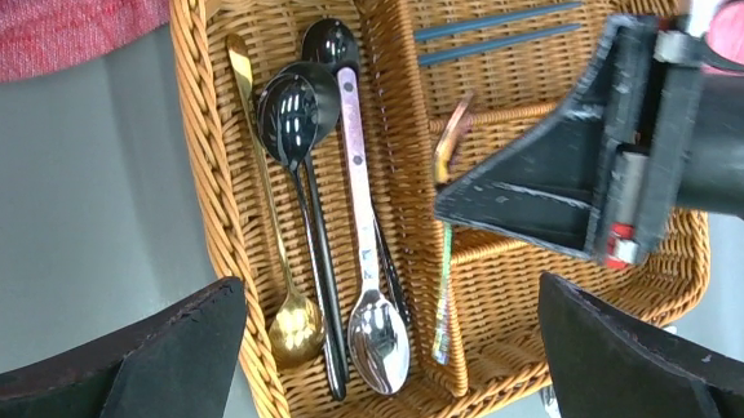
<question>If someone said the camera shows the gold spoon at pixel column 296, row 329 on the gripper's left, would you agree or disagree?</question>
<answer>agree</answer>
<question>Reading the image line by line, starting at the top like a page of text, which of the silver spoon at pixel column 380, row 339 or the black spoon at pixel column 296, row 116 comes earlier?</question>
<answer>the black spoon</answer>
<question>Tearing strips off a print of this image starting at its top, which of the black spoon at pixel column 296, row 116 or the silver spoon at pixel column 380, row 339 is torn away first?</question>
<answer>the black spoon</answer>
